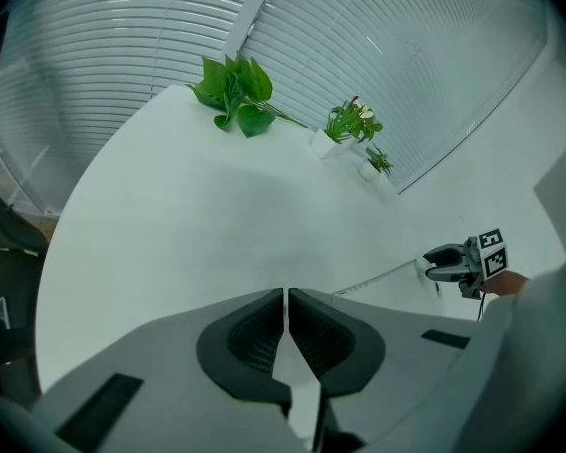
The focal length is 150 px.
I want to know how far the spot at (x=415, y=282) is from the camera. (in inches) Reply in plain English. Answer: Its depth is about 10.7 in.
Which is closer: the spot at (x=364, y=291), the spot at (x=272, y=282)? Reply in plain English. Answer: The spot at (x=272, y=282) is closest.
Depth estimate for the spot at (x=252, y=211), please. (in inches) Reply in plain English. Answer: It's roughly 6.5 in from the lens.
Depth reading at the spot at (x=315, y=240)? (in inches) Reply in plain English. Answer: Maybe 7.4 in.
